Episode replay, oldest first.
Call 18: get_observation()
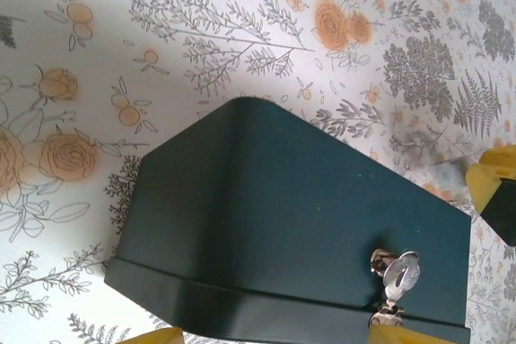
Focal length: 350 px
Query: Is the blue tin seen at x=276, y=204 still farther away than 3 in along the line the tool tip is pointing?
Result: no
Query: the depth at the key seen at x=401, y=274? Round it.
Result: 6 in
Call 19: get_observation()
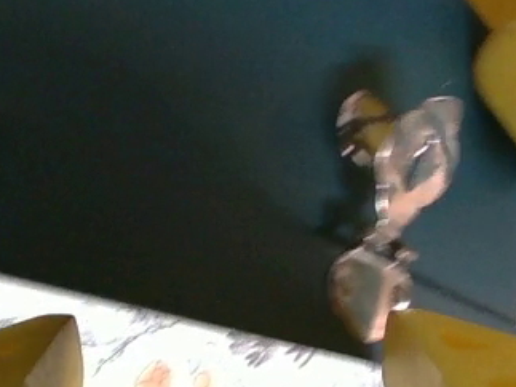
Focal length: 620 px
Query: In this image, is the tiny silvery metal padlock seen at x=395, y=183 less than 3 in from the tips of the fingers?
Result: yes
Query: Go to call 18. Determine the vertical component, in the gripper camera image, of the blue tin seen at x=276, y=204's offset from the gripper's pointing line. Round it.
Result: up by 1 in
